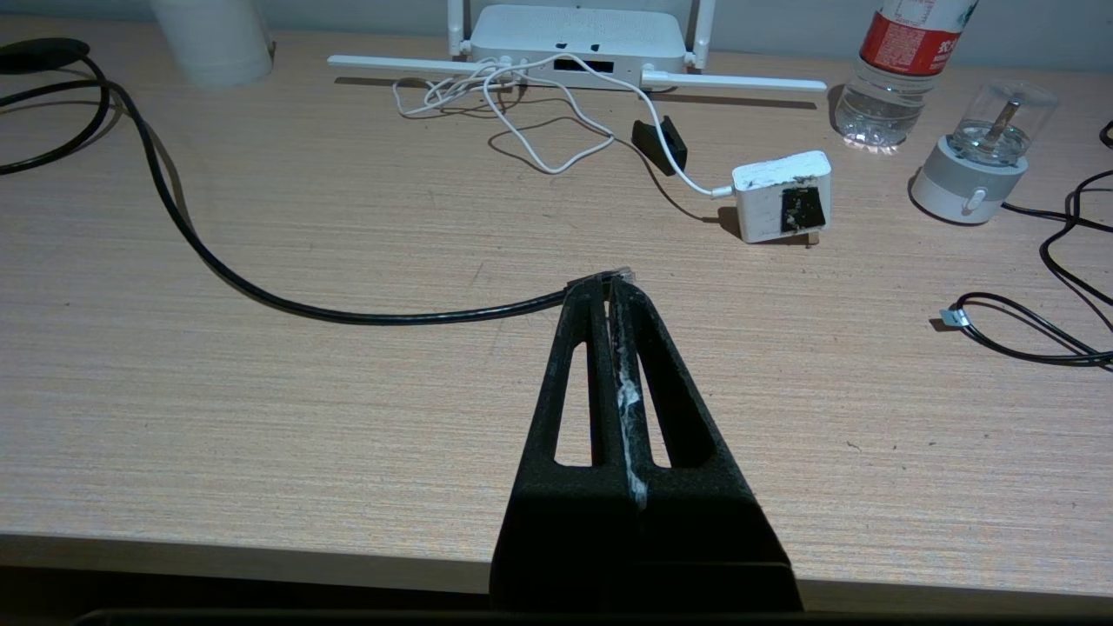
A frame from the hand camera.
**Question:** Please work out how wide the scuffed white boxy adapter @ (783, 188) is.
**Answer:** about 5.9 centimeters

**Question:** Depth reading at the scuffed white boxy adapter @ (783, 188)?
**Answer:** about 37.3 centimeters

